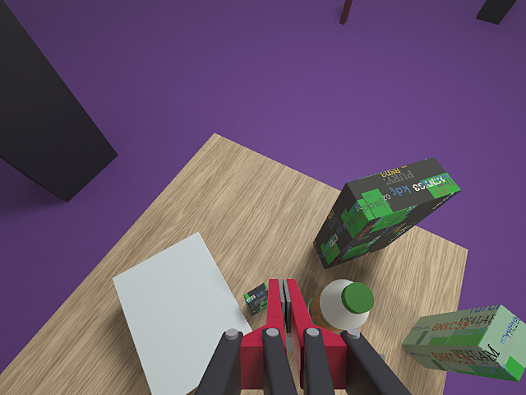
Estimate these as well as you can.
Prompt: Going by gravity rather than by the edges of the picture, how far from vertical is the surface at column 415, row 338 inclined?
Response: 0°.

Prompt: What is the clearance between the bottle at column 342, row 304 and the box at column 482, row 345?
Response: 8.7cm.

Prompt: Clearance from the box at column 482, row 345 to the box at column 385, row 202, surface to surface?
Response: 11.4cm.

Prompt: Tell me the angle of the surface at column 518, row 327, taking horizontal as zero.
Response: 0°.

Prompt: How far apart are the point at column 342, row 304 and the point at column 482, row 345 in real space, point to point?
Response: 13.2cm.

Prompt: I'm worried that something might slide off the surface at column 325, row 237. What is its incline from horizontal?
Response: 90°.

